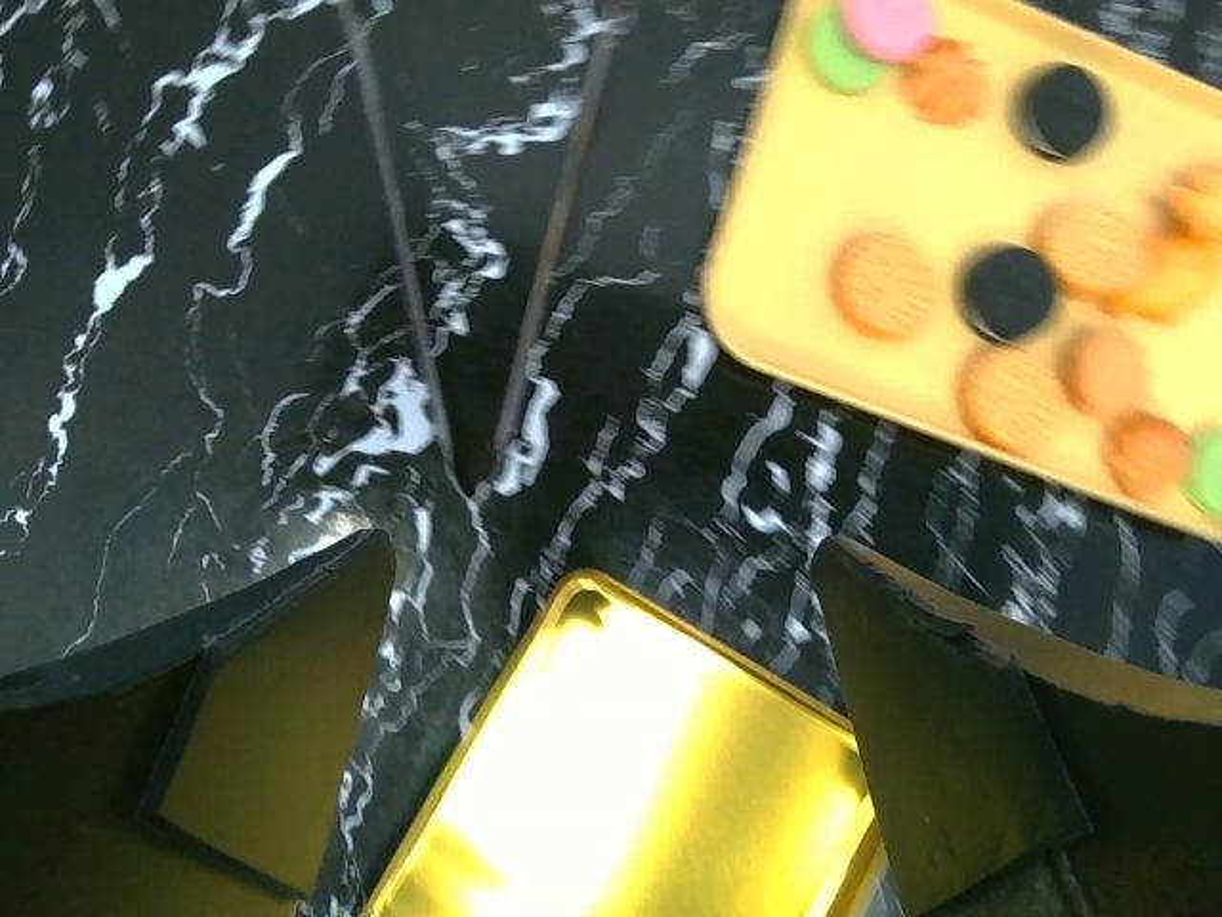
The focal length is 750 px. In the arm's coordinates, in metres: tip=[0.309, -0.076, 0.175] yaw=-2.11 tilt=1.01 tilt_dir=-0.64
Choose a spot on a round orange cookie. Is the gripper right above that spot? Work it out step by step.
Round orange cookie: pixel (1096, 249)
Spot straight below the gripper: (544, 563)
Gap right in the image ≈ 0.256 m
Gap up in the image ≈ 0.149 m
Image right, in the arm's axes = (cos(yaw), sin(yaw)) = (cos(-2.11), sin(-2.11)) = (-0.513, -0.858)
Image up, in the arm's axes = (-sin(yaw), cos(yaw)) = (0.858, -0.513)
Move = gap right × image right + gap up × image up = 0.256 × (-0.513, -0.858) + 0.149 × (0.858, -0.513) = (-0.003, -0.296) m
Goal = tip + move = (0.309, -0.076) + (-0.003, -0.296) = (0.306, -0.372) m
Distance to move = √((-0.003)² + (-0.296)²) = 0.296 m
Lined up (within 0.02 m)? 0.296 ≥ 0.02, so no
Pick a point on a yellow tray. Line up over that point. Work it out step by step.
Yellow tray: pixel (837, 167)
Spot straight below the gripper: (544, 563)
Gap right in the image ≈ 0.132 m
Gap up in the image ≈ 0.185 m
Image right, in the arm's axes = (cos(yaw), sin(yaw)) = (cos(-2.11), sin(-2.11)) = (-0.513, -0.858)
Image up, in the arm's axes = (-sin(yaw), cos(yaw)) = (0.858, -0.513)
Move = gap right × image right + gap up × image up = 0.132 × (-0.513, -0.858) + 0.185 × (0.858, -0.513) = (0.091, -0.208) m
Goal = tip + move = (0.309, -0.076) + (0.091, -0.208) = (0.400, -0.284) m
Distance to move = √(0.091² + (-0.208)²) = 0.227 m
Already lined up (within 0.02 m)? 0.227 ≥ 0.02, so no
